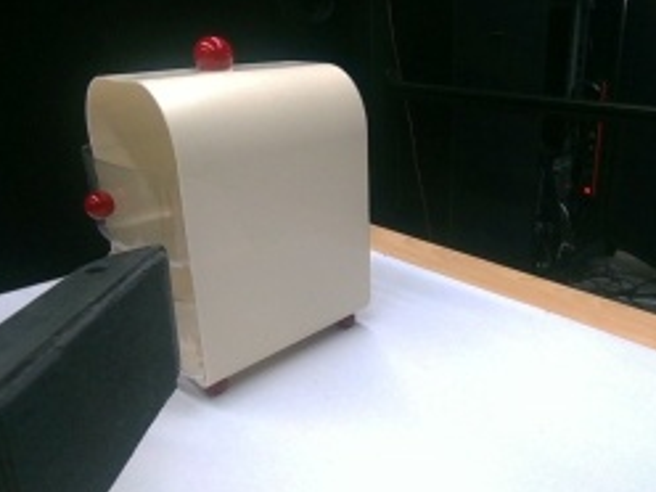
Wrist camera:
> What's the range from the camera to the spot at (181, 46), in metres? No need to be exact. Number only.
1.3
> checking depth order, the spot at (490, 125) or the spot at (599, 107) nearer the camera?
spot at (599, 107)
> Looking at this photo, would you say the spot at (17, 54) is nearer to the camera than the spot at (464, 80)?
Yes
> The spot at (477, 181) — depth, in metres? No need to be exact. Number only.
1.8
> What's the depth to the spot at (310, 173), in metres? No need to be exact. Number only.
0.4
